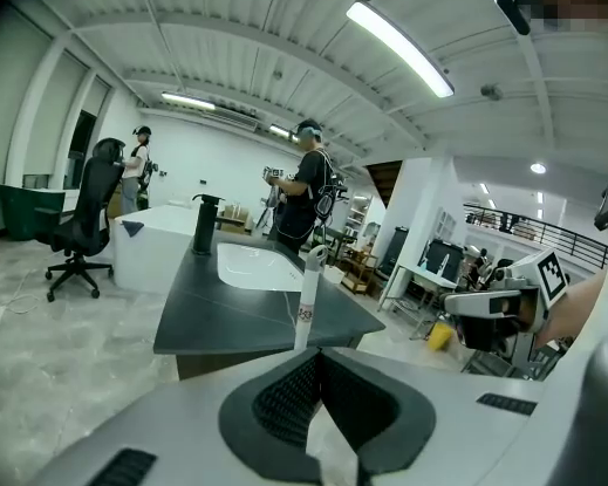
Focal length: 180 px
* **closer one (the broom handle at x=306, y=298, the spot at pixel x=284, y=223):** broom handle at x=306, y=298
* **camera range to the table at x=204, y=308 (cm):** 28
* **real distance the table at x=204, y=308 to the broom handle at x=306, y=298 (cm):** 19
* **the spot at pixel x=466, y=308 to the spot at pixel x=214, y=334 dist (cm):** 35
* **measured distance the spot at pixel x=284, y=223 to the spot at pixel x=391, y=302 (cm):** 203
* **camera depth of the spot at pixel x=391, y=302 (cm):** 237
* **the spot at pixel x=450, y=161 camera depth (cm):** 214
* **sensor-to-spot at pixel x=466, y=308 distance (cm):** 16
